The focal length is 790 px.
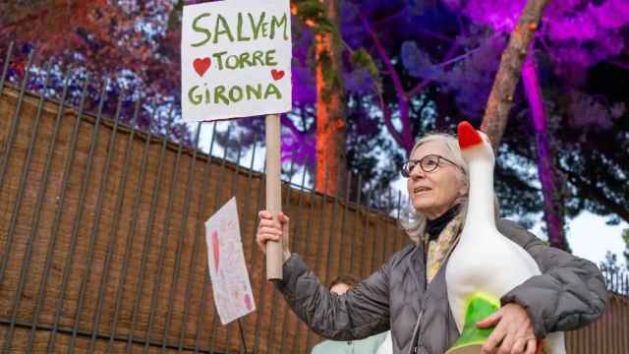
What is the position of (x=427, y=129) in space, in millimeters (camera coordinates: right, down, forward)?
(2476, -1049, 17359)

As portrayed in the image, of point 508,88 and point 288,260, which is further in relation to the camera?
point 508,88

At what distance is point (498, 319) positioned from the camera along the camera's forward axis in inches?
65.6

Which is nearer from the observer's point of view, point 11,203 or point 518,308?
point 518,308

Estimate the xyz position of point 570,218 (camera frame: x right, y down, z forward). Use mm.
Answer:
(5354, 873, 16500)

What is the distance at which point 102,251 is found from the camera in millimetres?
4598

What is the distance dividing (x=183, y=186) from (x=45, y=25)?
772 centimetres

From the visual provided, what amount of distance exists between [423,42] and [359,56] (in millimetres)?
9585

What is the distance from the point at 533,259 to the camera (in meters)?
1.89

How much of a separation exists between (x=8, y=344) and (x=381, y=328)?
253cm

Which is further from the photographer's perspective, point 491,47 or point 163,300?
point 491,47

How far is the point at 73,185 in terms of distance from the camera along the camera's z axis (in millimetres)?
4555

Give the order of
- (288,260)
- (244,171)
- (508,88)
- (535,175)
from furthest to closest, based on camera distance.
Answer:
1. (535,175)
2. (508,88)
3. (244,171)
4. (288,260)

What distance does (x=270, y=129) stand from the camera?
2545 mm

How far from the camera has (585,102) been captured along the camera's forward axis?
49.0ft

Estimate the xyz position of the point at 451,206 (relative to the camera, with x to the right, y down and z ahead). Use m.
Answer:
(0.38, 0.08, 2.21)

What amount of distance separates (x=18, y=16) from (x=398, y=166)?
9041 mm

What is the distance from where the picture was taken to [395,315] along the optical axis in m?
2.17

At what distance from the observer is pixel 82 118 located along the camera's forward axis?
15.3 ft

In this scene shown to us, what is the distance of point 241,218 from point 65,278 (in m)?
1.49

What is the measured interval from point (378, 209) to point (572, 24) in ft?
25.8

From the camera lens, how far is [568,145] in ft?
51.4

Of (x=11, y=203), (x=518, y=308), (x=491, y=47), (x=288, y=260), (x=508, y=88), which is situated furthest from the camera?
(x=491, y=47)
